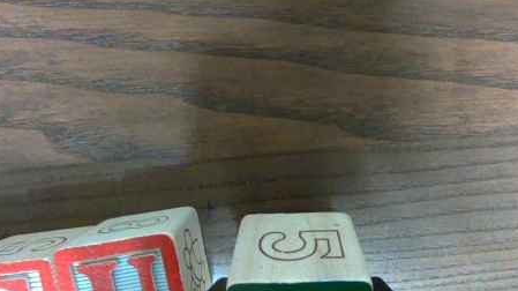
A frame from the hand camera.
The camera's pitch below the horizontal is 87 degrees.
